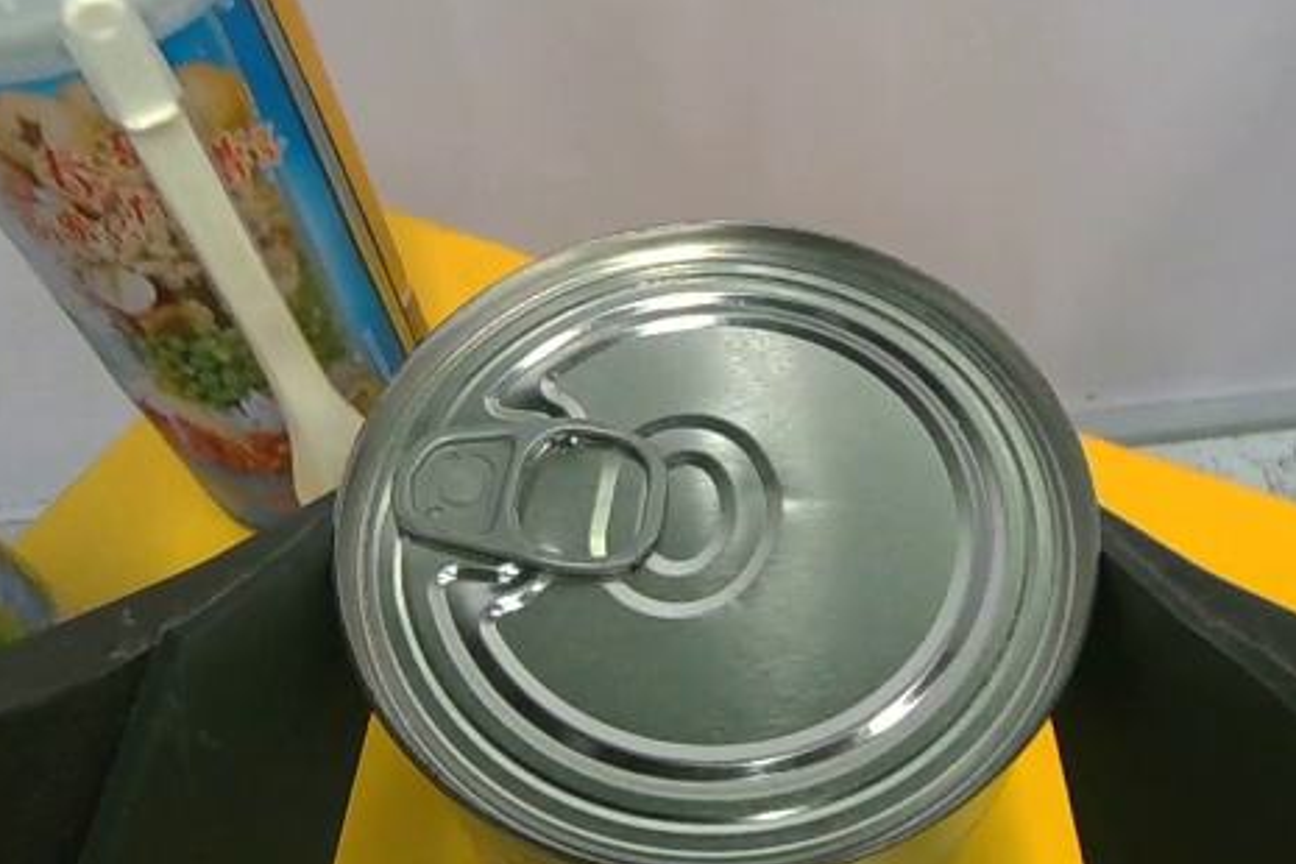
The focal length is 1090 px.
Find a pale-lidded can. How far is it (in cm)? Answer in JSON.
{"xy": [714, 544], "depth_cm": 12.5}
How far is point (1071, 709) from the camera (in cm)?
12.6
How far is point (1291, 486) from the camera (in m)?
0.647
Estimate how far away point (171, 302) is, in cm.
19.5
